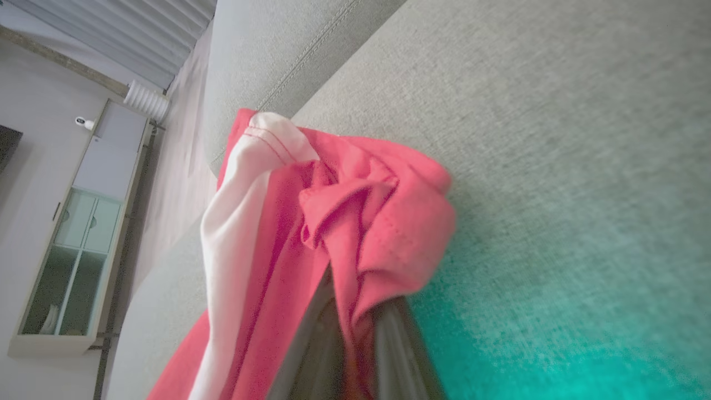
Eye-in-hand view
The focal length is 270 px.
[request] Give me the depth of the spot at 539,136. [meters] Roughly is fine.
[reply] 0.08m, roughly.
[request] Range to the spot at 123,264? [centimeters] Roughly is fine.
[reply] The depth is 203cm.
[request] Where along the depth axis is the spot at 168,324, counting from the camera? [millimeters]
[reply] I'd estimate 251mm.
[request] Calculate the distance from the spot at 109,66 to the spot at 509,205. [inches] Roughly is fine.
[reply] Roughly 165in in a straight line.
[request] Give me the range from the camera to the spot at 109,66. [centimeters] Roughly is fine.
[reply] The camera is 282cm from the spot at 109,66.
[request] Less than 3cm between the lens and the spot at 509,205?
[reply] Nope.
